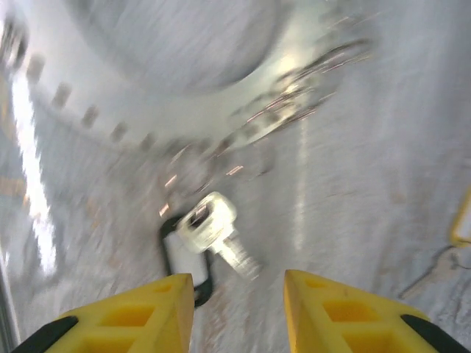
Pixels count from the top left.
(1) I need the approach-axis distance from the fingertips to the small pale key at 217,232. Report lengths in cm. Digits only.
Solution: 4.4
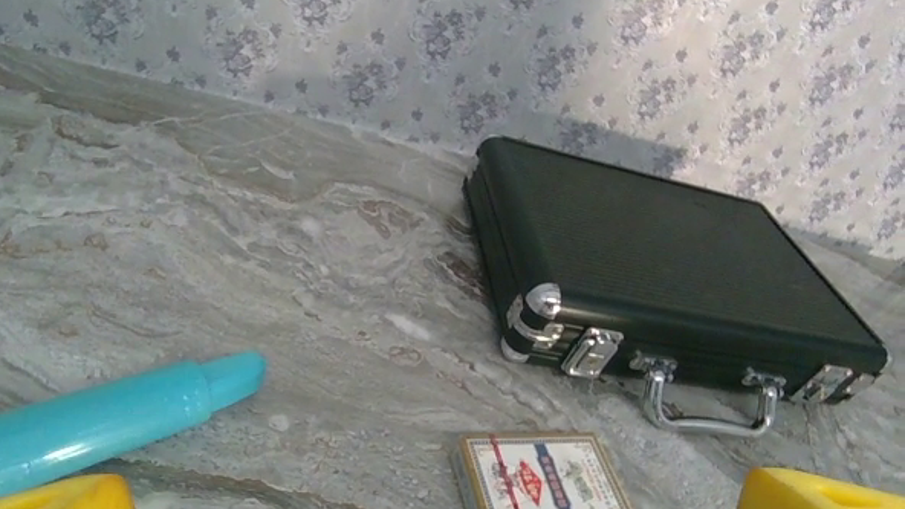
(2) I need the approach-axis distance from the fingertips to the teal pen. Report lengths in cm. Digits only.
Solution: 12.8
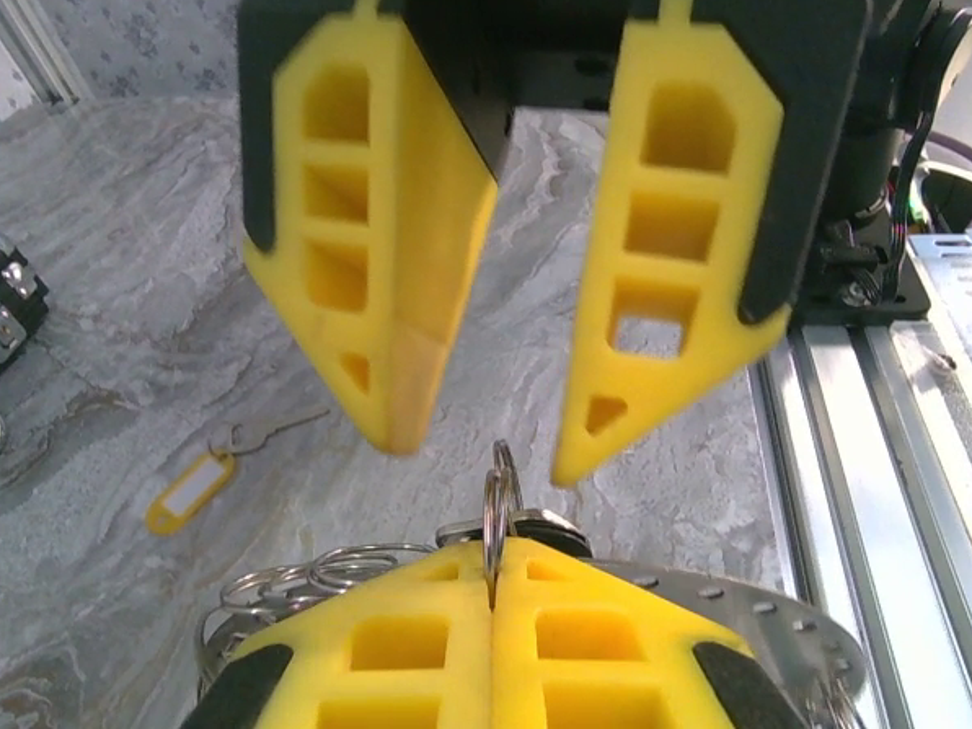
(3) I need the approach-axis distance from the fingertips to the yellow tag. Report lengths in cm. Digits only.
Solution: 17.6
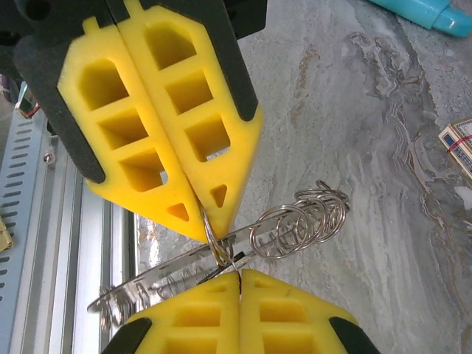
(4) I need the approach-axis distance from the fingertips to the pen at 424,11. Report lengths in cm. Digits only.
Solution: 30.4
